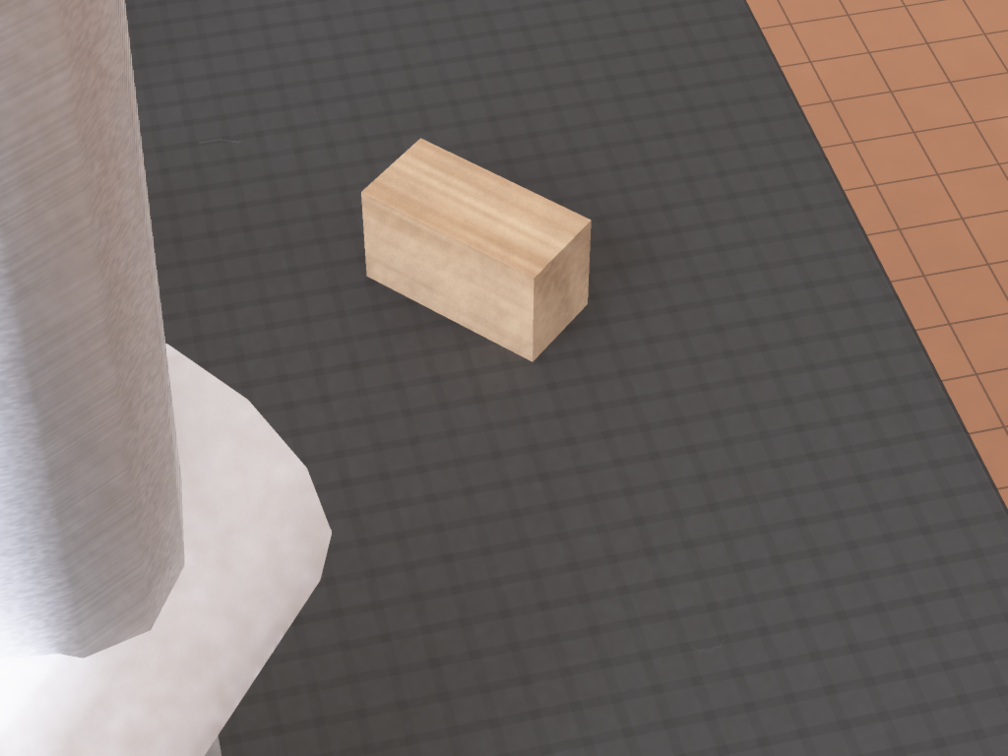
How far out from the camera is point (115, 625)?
336 mm

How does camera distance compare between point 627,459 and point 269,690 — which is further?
point 627,459

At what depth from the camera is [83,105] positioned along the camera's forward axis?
0.262 m

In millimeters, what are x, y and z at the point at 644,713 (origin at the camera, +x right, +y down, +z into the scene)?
(35, 85, 538)

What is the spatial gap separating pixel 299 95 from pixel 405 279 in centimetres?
9.9

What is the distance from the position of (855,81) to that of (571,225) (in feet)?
4.659

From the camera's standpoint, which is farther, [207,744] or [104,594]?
[207,744]

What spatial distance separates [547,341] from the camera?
0.621m

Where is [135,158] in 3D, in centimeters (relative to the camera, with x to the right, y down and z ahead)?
(-4.9, -2.9, 28.3)

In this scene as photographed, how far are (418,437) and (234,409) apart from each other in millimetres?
236

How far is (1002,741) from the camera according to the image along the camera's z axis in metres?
0.532

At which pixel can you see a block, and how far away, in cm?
[476, 248], 60.1 cm

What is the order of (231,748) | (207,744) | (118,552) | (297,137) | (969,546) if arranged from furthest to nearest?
(297,137) > (969,546) > (231,748) > (207,744) > (118,552)

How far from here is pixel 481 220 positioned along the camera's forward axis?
60.9 cm

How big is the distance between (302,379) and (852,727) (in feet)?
0.615

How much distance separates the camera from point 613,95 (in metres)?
0.698

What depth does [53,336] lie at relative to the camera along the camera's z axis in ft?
0.927

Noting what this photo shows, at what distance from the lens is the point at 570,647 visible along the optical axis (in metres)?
0.551
